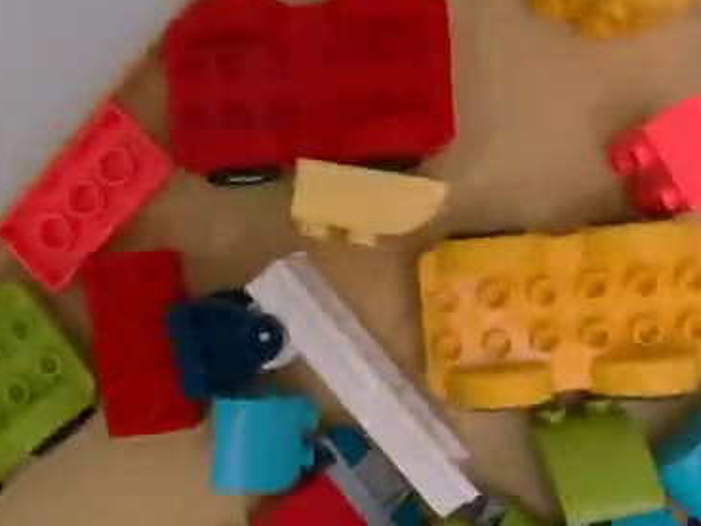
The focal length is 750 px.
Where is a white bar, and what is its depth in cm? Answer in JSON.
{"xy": [360, 384], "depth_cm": 23.7}
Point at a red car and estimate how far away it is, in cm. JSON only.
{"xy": [311, 73], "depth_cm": 24.2}
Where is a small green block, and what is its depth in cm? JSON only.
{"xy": [600, 462], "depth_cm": 24.8}
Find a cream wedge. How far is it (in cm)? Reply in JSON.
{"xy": [364, 202], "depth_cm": 24.0}
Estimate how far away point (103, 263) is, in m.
0.26
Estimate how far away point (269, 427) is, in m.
0.25
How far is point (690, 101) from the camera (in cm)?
23.0
